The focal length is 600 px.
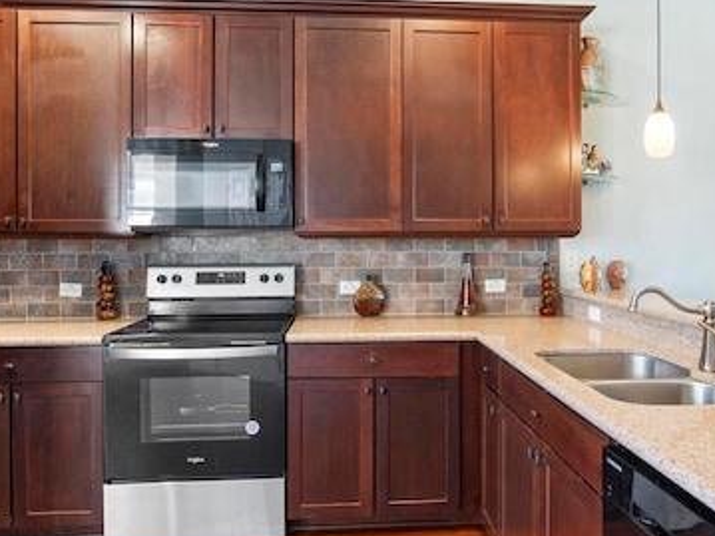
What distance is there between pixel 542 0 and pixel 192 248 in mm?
2280

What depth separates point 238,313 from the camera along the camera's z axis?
10.1ft

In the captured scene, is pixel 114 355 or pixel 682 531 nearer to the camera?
pixel 682 531

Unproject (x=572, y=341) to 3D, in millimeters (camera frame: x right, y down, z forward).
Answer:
(845, 286, 2316)

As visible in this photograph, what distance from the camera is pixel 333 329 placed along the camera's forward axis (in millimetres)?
2710

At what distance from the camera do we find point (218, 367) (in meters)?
2.55

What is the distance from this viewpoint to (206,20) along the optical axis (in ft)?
9.08

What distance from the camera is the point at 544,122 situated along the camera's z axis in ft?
9.37

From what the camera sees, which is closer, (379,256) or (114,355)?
(114,355)

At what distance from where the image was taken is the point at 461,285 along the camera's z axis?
10.4ft

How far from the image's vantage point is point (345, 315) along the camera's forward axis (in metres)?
3.15

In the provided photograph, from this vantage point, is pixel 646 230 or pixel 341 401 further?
pixel 646 230

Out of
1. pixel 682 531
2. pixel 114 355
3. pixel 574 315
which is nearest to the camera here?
pixel 682 531

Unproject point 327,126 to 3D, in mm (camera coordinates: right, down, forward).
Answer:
(-135, -668, 2808)

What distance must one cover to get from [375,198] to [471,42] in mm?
883

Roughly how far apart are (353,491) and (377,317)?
2.77ft

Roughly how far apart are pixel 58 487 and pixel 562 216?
255 centimetres

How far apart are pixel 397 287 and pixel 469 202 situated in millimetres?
610

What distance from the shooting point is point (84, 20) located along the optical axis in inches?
109

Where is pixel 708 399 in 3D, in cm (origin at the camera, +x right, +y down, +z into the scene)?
(99, 37, 165)

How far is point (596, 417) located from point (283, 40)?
2.20 metres

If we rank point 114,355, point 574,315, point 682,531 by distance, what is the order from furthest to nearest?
point 574,315, point 114,355, point 682,531

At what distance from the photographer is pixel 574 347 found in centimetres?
217
